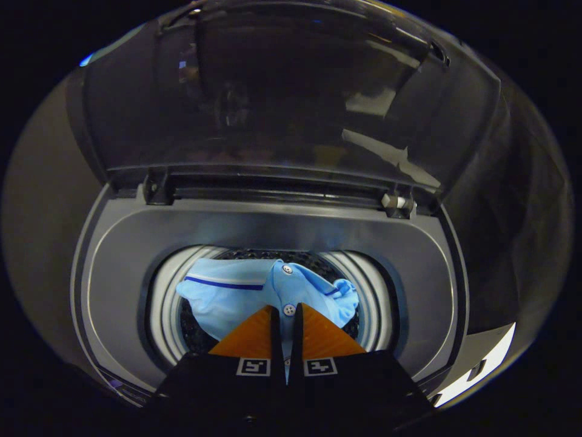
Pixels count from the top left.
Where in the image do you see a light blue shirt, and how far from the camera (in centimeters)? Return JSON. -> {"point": [236, 292], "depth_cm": 14.9}
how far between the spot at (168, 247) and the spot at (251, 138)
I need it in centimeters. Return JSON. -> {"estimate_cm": 15.9}
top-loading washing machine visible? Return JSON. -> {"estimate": true}
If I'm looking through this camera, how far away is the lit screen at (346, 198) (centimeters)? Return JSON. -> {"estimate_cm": null}
